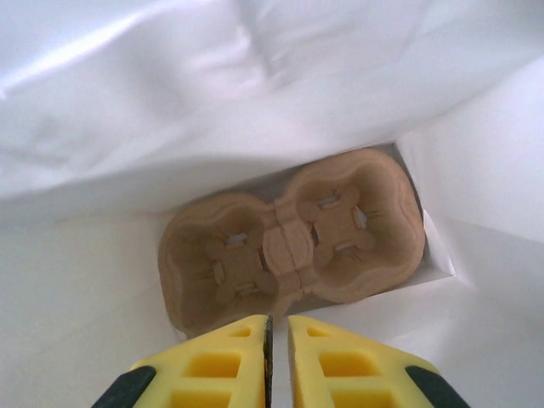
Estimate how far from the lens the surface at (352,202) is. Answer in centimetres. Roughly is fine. Approximately 30 centimetres
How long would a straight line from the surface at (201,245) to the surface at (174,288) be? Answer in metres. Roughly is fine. Approximately 0.05 metres
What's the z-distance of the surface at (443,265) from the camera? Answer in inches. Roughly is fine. Approximately 11 inches
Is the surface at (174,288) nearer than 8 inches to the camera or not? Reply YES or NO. NO
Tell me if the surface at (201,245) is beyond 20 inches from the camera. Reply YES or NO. NO
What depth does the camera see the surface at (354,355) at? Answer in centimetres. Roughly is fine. Approximately 7 centimetres
